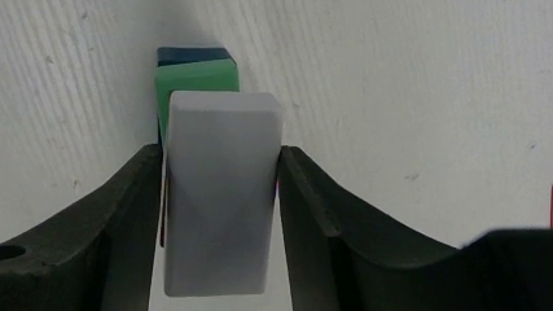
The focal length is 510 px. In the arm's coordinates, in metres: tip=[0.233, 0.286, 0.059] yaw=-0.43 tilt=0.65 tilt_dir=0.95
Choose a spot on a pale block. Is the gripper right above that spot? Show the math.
Pale block: pixel (219, 193)
Where the gripper would land: (223, 145)
Error right in the picture ≈ -0.004 m
Error up in the picture ≈ -0.008 m
Picture right, in the arm's axes = (cos(yaw), sin(yaw)) = (cos(-0.43), sin(-0.43)) = (0.909, -0.417)
Picture up, in the arm's axes = (-sin(yaw), cos(yaw)) = (0.417, 0.909)
Move = error right × picture right + error up × picture up = -0.004 × (0.909, -0.417) + (-0.008) × (0.417, 0.909) = (-0.007, -0.006) m
New position = tip + move = (0.233, 0.286) + (-0.007, -0.006) = (0.226, 0.280) m
Distance to move = √((-0.007)² + (-0.006)²) = 0.009 m
Lined up (within 0.02 m)? 0.009 < 0.02, so yes
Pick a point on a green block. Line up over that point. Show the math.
Green block: pixel (198, 78)
Where the gripper would land: (223, 145)
Error right in the picture ≈ -0.005 m
Error up in the picture ≈ 0.012 m
Picture right, in the arm's axes = (cos(yaw), sin(yaw)) = (cos(-0.43), sin(-0.43)) = (0.909, -0.417)
Picture up, in the arm's axes = (-sin(yaw), cos(yaw)) = (0.417, 0.909)
Move = error right × picture right + error up × picture up = -0.005 × (0.909, -0.417) + 0.012 × (0.417, 0.909) = (0.000, 0.013) m
New position = tip + move = (0.233, 0.286) + (0.000, 0.013) = (0.233, 0.299) m
Distance to move = √(0.000² + 0.013²) = 0.013 m
Already lined up (within 0.02 m)? 0.013 < 0.02, so yes
